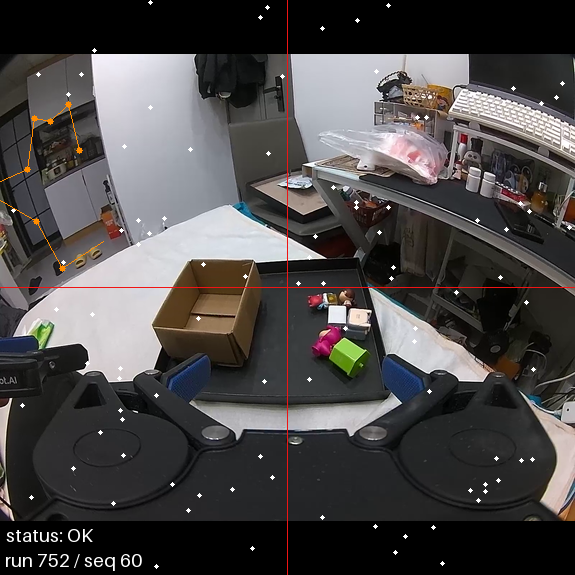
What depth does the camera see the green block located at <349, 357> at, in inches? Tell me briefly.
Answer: Roughly 16.1 inches.
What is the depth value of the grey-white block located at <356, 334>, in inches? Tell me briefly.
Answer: 18.7 inches, roughly.
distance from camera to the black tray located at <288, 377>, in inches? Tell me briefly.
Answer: Roughly 17.1 inches from the viewpoint.
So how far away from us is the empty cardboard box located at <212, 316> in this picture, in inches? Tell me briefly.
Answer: I'd say 21.4 inches.
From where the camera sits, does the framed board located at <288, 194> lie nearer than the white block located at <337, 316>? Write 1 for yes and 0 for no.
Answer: 0
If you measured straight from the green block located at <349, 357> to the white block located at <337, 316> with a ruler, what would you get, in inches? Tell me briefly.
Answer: Roughly 4.5 inches in a straight line.
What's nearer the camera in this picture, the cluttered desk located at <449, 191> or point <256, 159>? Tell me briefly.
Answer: The cluttered desk located at <449, 191> is nearer the lens.
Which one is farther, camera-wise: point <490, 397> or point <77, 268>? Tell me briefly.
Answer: Point <77, 268> is the farther one.
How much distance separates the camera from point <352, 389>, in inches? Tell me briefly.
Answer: Close to 16.1 inches.
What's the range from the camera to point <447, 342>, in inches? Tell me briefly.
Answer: That's 17.4 inches.
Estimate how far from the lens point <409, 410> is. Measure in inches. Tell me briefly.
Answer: Somewhere near 2.5 inches.
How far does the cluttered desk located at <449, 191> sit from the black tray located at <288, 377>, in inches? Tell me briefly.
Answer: I get 19.8 inches.
